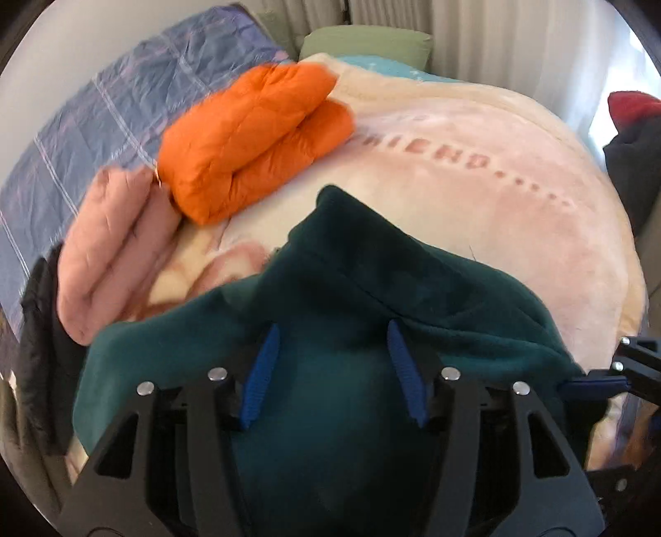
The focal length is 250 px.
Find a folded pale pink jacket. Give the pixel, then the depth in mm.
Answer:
[112, 252], 190 mm

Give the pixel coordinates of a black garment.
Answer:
(41, 331)

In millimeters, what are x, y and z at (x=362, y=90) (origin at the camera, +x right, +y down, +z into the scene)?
(81, -420, 502)

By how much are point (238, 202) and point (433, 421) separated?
234 mm

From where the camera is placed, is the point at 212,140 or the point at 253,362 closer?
the point at 253,362

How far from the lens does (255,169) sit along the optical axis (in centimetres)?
22.6

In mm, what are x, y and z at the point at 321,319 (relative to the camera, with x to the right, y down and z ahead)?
(-3, 26, 118)

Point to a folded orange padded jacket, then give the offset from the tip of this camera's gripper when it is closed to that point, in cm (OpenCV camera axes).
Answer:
(248, 141), offset (-7.5, -15.0, 7.6)

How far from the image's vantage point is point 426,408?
0.207 ft

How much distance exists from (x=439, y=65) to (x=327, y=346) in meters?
1.109

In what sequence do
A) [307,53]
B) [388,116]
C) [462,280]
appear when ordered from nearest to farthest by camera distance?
[462,280]
[388,116]
[307,53]

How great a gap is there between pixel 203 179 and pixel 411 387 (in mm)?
225

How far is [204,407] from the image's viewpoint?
0.060 metres

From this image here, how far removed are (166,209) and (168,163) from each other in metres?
0.070

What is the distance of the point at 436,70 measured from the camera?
28.55 inches

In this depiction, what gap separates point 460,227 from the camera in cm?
19.1

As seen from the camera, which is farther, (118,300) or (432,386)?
(118,300)

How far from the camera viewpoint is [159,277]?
0.761 ft

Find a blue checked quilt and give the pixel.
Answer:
[83, 136]

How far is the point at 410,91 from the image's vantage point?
0.428 metres

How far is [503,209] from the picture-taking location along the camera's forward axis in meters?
0.188
